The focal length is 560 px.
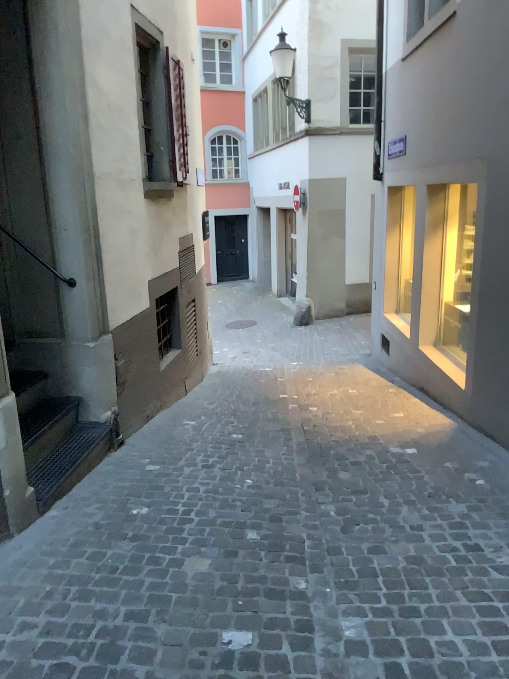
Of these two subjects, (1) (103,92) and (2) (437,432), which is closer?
(1) (103,92)

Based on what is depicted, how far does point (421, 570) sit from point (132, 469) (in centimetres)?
195

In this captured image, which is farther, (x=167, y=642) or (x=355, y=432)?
(x=355, y=432)

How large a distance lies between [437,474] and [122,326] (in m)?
2.60

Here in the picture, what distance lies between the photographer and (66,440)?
3639mm

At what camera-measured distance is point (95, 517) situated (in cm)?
295

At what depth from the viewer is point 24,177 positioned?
3734mm

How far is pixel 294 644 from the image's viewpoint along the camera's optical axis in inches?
79.7

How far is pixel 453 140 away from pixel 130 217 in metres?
2.78

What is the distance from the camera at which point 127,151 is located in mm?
4430

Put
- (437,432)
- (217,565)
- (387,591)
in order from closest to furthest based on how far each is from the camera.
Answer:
1. (387,591)
2. (217,565)
3. (437,432)

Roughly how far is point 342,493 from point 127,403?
81.7 inches

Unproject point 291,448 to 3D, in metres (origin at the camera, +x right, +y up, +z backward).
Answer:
(0.29, -0.89, -4.32)

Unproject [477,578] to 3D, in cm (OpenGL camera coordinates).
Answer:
(95, -105, -240)

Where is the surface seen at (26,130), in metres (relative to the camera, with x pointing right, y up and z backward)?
(-1.47, 1.31, -3.66)

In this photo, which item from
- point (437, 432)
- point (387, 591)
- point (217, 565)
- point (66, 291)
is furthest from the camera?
point (437, 432)

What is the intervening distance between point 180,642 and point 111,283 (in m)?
2.67

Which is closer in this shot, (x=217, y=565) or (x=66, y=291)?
(x=217, y=565)

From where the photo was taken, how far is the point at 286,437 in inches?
181

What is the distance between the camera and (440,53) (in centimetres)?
490

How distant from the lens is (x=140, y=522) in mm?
2920

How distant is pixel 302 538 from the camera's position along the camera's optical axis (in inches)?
111

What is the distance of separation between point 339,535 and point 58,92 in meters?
3.08
